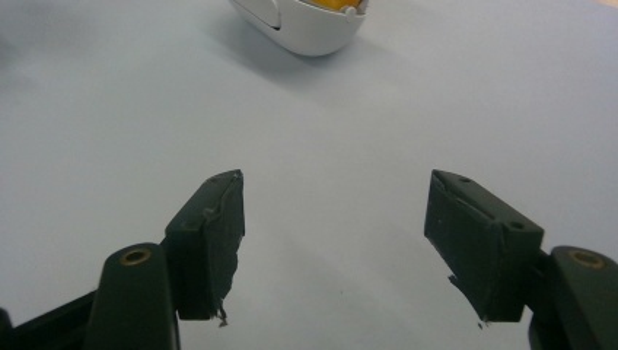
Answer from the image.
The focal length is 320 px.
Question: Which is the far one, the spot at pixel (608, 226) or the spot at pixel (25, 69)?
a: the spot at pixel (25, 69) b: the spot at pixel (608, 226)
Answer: a

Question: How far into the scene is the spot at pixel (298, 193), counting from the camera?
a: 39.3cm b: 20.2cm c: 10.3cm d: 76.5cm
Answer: b

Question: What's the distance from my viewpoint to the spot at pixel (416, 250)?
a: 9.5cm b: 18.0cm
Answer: b

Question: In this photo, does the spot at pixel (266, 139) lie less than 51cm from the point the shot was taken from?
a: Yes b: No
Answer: a

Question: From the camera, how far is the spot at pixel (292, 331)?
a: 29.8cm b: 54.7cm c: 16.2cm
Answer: c

